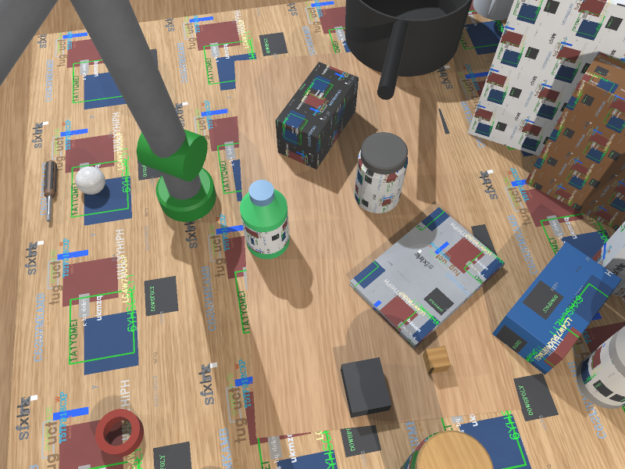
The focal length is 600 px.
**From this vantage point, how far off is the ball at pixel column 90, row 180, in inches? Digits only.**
33

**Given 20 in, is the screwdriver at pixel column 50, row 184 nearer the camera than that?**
No.

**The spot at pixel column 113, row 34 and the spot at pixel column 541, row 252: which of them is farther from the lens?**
spot at pixel column 541, row 252

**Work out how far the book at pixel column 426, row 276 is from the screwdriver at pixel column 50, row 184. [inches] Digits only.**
21

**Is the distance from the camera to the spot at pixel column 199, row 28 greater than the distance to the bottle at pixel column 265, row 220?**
Yes.

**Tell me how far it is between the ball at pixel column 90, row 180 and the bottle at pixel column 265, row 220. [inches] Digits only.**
11

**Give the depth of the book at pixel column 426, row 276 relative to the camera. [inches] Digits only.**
31

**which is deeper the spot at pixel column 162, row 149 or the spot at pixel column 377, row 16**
spot at pixel column 377, row 16

